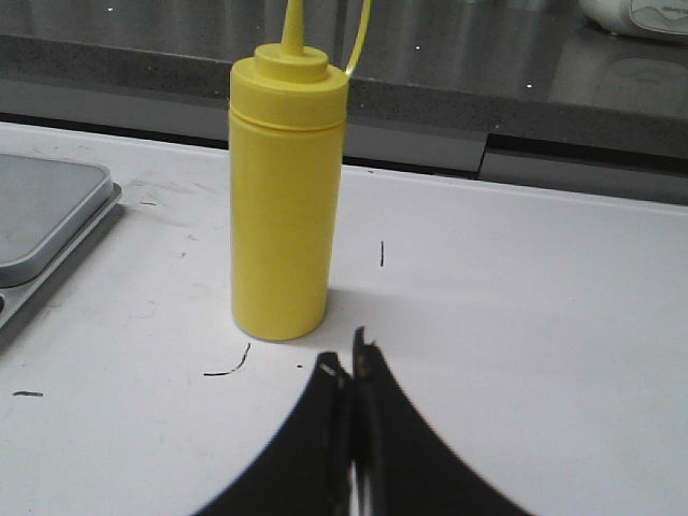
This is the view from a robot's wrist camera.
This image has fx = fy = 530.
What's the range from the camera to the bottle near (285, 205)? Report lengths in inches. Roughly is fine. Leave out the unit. 11
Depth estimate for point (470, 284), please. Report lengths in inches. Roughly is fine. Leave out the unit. 16
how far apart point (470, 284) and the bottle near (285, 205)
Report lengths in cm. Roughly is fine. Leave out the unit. 19
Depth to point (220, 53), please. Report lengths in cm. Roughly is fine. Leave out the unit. 54
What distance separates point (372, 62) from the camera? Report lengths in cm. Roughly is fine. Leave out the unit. 57
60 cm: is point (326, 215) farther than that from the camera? no
